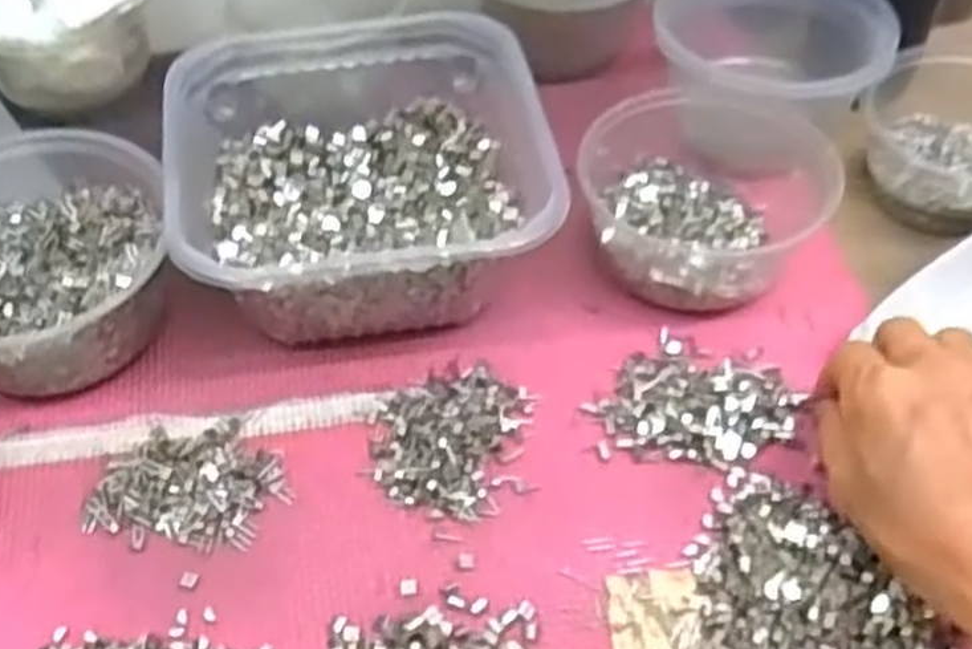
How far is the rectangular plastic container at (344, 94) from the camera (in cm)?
50.8
